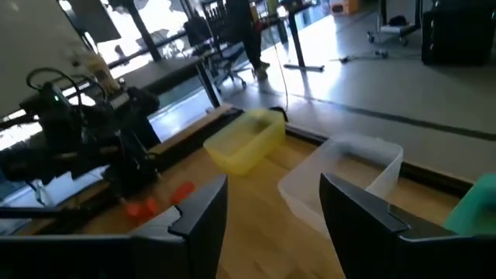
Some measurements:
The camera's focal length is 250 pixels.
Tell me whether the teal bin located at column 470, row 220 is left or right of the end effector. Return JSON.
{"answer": "right"}
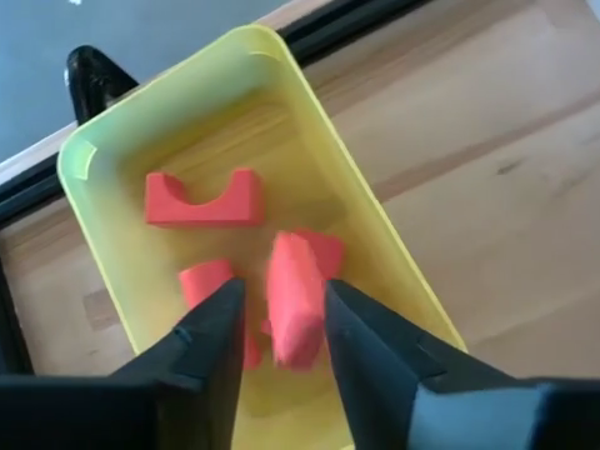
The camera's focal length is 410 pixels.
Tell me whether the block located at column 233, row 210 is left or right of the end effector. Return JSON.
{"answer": "left"}
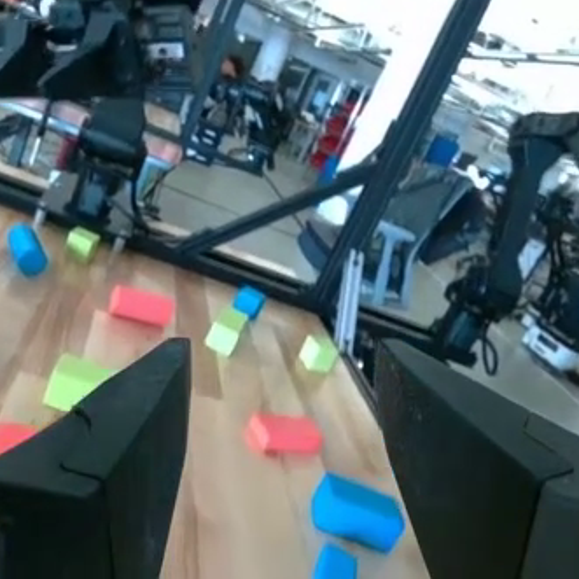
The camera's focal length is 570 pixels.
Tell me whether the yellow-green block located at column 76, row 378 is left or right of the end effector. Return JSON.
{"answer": "left"}
